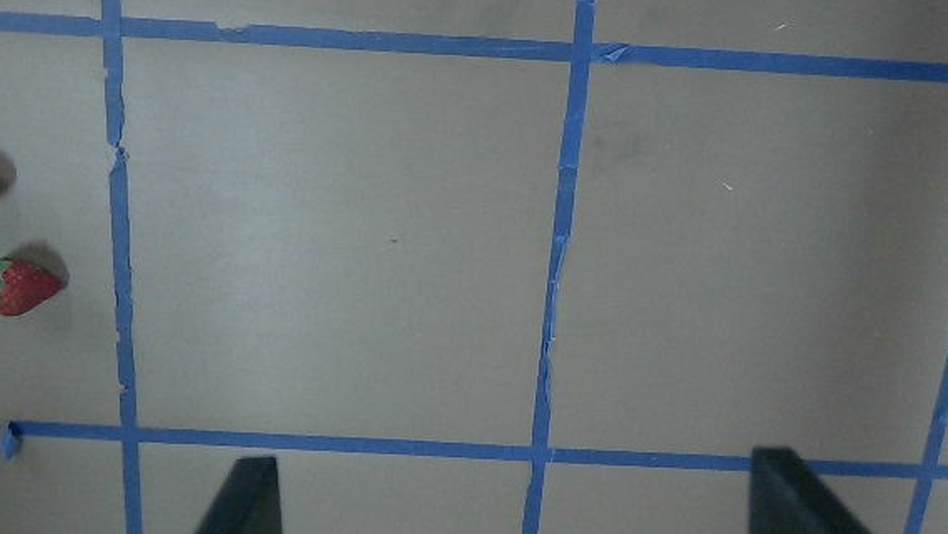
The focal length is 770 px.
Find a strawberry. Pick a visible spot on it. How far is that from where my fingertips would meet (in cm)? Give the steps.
Where the fingertips would meet: at (510, 470), depth ≈ 16.0 cm
Strawberry: at (10, 285), depth ≈ 40.2 cm
Ahead = object depth - fingertip depth = 40.2 - 16.0 = 24.2 cm
Right of the fingertips ≈ -24.2 cm
Down from the fingertips ≈ -0.9 cm
Total distance = √(ahead² + right² + down²) = √(24.2² + (-24.2)² + (-0.9)²) = 34.2 cm
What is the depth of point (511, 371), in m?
0.45
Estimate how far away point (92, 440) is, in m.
0.46
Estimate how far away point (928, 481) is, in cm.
46.4
